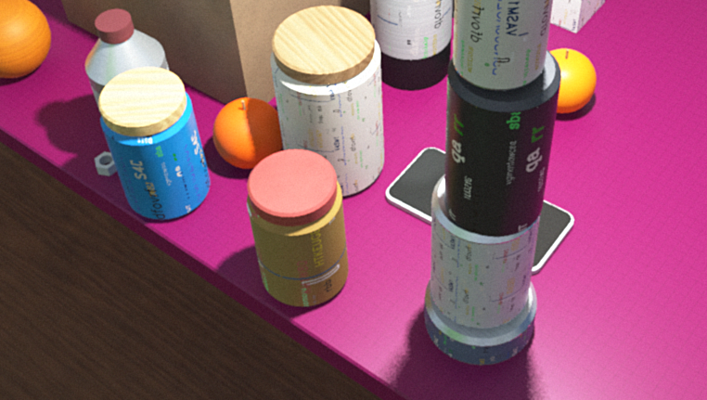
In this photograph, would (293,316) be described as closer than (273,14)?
Yes

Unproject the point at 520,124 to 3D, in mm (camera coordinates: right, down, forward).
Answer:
(95, -43, 565)

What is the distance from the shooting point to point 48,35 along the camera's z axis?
97.6 cm

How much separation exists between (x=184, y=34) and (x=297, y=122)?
185 mm

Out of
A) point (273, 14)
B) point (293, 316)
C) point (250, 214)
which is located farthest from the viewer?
point (273, 14)

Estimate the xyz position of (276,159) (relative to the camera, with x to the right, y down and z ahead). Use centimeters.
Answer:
(-5.8, -3.1, 74.2)

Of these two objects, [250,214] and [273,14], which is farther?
[273,14]

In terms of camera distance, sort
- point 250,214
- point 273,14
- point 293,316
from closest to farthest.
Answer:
point 250,214
point 293,316
point 273,14

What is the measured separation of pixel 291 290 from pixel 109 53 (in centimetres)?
25.4

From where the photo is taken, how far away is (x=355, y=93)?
2.550 feet

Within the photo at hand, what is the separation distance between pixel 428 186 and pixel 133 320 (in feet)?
3.248

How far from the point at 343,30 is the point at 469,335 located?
0.259 m

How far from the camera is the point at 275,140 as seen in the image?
34.11 inches

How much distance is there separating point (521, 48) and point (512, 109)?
0.124ft

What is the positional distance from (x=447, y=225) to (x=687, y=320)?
9.34 inches

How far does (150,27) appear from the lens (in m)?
0.948

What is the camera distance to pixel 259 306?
811mm

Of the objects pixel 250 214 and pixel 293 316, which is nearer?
pixel 250 214

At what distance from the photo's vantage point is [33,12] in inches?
37.82

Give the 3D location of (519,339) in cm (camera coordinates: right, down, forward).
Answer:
(12.3, 10.4, 73.7)

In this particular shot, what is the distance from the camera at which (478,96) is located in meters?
0.561

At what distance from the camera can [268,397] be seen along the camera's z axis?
160.4 cm

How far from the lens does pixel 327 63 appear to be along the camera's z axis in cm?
76.1
